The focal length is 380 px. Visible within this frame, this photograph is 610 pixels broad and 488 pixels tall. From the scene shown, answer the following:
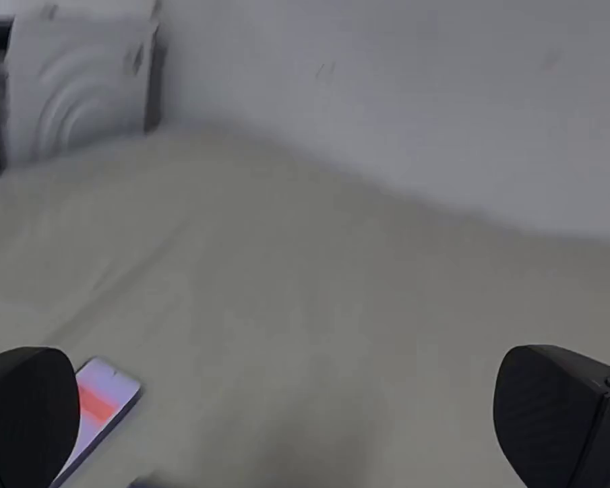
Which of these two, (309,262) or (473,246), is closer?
(309,262)

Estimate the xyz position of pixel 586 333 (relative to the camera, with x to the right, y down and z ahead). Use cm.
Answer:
(52.7, 19.7, 59.6)

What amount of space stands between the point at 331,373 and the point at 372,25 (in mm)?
939

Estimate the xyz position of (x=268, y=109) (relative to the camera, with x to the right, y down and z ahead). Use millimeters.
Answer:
(-119, -440, 1194)

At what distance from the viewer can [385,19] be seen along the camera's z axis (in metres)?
0.943

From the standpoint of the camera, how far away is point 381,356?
1.668 ft

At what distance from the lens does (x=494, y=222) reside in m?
1.086

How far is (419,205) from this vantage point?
0.994 m

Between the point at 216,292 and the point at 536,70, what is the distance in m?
0.987

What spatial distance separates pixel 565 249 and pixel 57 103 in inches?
56.96

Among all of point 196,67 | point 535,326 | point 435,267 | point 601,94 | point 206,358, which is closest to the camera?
point 206,358

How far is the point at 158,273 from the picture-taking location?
55.3 centimetres

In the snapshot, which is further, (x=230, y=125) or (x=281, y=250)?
(x=230, y=125)

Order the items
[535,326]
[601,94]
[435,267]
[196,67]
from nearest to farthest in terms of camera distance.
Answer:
[535,326] → [435,267] → [601,94] → [196,67]

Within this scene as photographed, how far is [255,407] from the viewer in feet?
1.346

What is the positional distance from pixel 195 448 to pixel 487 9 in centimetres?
113.9

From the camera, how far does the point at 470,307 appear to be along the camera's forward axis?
2.084 ft

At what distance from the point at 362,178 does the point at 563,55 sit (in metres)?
0.716

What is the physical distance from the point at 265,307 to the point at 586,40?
106.5 cm

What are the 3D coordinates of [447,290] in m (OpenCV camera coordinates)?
(0.257, 0.091, 0.668)

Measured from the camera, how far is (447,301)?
0.639m

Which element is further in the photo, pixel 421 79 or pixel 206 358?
pixel 421 79

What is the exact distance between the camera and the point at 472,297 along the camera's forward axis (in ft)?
2.167
